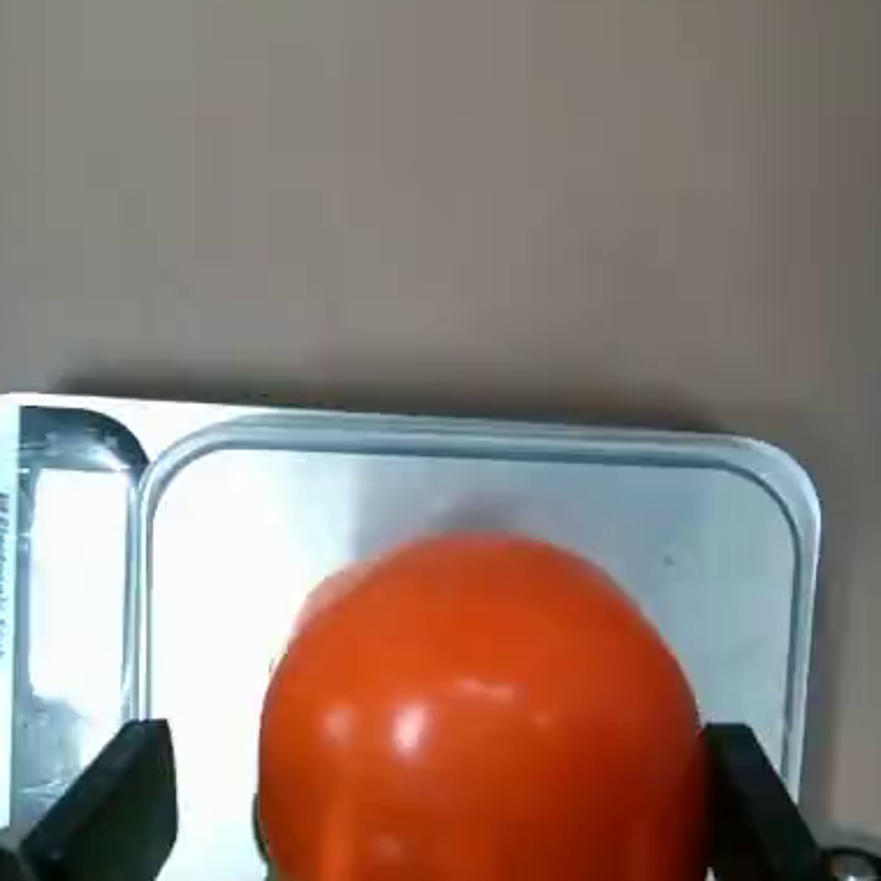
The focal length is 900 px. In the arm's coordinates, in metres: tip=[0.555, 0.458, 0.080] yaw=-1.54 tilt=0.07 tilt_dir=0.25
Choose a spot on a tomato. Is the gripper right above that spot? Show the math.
Tomato: pixel (481, 761)
Where the gripper would land: (445, 730)
Error right in the picture ≈ 0.008 m
Error up in the picture ≈ 0.012 m (measured in the arm's xy plane; from this camera angle, the point appears below the landing spot)
Picture right, in the arm's axes = (cos(yaw), sin(yaw)) = (cos(-1.54), sin(-1.54)) = (0.031, -1.000)
Picture up, in the arm's axes = (-sin(yaw), cos(yaw)) = (1.000, 0.031)
Move = error right * picture right + error up * picture up = 0.008 * (0.031, -1.000) + 0.012 * (1.000, 0.031) = (0.012, -0.008) m
Target = tip + move = (0.555, 0.458) + (0.012, -0.008) = (0.567, 0.450) m
Distance to move = sqrt(0.012^2 + (-0.008)^2) = 0.014 m
Lined up (within 0.02 m)? 0.014 < 0.02, so yes
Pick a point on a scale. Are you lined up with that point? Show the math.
Scale: pixel (223, 576)
Where the gripper would land: (445, 730)
Error right in the picture ≈ -0.050 m
Error up in the picture ≈ 0.020 m
Picture right, in the arm's axes = (cos(yaw), sin(yaw)) = (cos(-1.54), sin(-1.54)) = (0.031, -1.000)
Picture up, in the arm's axes = (-sin(yaw), cos(yaw)) = (1.000, 0.031)
Move = error right * picture right + error up * picture up = -0.050 * (0.031, -1.000) + 0.020 * (1.000, 0.031) = (0.018, 0.051) m
Target = tip + move = (0.555, 0.458) + (0.018, 0.051) = (0.573, 0.509) m
Distance to move = sqrt(0.018^2 + 0.051^2) = 0.054 m
Lined up (within 0.02 m)? 0.054 >= 0.02, so no
